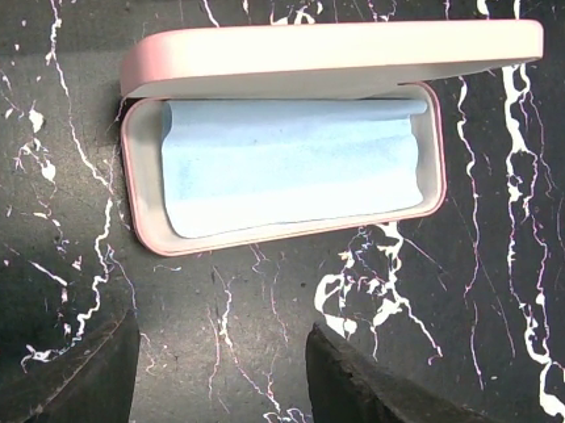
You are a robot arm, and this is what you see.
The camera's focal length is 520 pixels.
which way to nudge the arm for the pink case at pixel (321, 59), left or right Right
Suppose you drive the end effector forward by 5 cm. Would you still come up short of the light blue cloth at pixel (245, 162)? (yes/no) Yes
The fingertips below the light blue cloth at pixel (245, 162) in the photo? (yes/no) Yes
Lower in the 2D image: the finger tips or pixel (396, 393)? Pixel (396, 393)
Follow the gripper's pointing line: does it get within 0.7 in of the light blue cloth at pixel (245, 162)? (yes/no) No
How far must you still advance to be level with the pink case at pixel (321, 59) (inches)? 3.0 in
